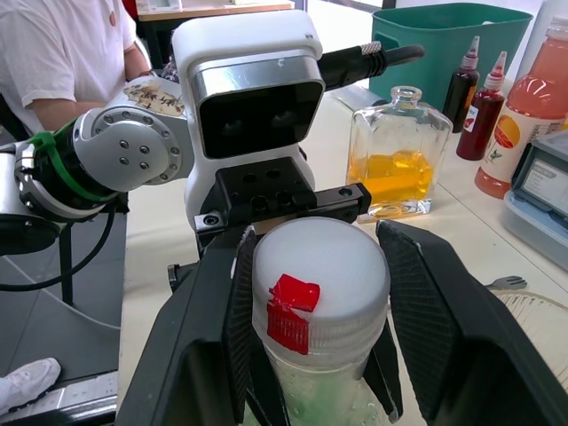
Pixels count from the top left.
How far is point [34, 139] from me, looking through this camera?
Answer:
approximately 9.0 inches
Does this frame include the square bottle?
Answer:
yes
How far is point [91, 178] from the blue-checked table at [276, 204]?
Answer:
not visible
